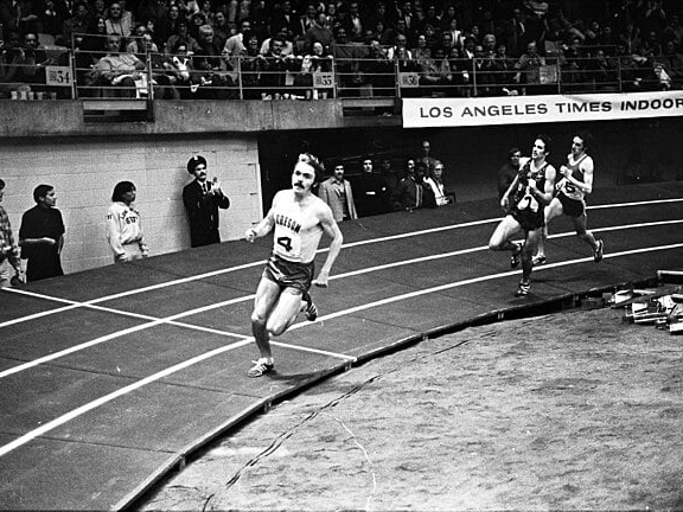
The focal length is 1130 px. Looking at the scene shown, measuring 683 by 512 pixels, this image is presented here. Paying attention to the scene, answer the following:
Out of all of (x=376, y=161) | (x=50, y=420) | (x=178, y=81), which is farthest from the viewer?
(x=376, y=161)

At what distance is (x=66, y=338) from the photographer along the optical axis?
497 inches

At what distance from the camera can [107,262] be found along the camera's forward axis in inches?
688

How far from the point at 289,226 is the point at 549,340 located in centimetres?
370

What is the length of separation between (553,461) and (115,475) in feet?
11.2

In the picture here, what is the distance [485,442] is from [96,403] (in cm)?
368

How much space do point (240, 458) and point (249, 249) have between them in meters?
7.99

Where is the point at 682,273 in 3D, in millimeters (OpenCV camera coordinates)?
(4948, 250, 16501)

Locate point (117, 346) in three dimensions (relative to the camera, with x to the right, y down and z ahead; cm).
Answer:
(-247, 100, 1246)

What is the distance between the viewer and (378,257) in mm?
16961

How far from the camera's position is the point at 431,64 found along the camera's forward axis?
21445 millimetres

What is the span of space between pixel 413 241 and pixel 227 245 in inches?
116

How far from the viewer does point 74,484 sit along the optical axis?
8.49 metres

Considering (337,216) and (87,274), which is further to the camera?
(337,216)

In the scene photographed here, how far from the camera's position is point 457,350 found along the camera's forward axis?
514 inches

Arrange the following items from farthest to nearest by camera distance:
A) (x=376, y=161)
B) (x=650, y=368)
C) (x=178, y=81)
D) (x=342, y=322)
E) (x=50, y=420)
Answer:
(x=376, y=161), (x=178, y=81), (x=342, y=322), (x=650, y=368), (x=50, y=420)

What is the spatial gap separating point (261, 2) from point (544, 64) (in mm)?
6286

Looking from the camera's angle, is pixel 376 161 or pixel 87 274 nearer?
pixel 87 274

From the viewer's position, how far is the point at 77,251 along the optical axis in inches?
673

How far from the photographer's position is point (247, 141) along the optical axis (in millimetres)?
19294

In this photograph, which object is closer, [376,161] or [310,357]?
[310,357]

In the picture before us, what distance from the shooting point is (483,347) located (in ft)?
43.2

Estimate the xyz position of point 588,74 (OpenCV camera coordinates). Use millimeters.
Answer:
(5239, -3858, 24068)
